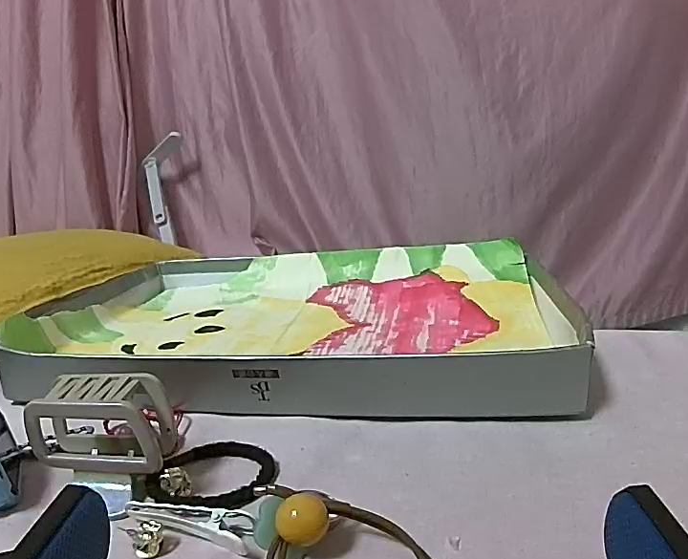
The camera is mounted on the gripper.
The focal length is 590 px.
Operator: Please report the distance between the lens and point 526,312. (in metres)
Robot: 0.41 meters
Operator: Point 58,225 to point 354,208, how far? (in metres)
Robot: 0.96 meters
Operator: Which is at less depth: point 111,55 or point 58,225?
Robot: Point 111,55
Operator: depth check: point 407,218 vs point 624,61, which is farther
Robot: Point 407,218
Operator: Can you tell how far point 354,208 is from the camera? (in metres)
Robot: 1.46 meters
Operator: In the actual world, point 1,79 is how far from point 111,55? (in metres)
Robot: 0.53 meters
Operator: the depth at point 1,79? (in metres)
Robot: 1.62 meters
